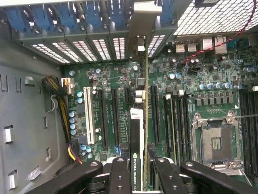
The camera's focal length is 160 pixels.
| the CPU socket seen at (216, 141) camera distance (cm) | 25.4 |
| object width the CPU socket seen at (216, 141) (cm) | 7.7 |
